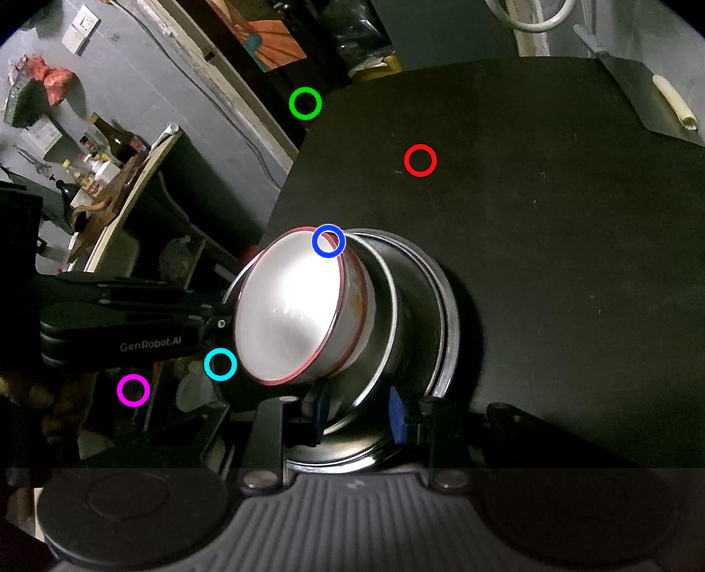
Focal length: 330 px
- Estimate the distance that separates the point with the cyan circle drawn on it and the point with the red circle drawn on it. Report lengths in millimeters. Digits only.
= 255
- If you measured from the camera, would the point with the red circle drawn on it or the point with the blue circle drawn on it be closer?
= point with the blue circle drawn on it
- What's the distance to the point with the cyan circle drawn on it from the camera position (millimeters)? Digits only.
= 182
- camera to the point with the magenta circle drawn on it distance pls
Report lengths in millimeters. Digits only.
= 841
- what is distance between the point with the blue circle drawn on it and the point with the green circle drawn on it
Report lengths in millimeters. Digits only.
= 1719
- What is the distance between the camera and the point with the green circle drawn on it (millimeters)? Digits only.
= 1482
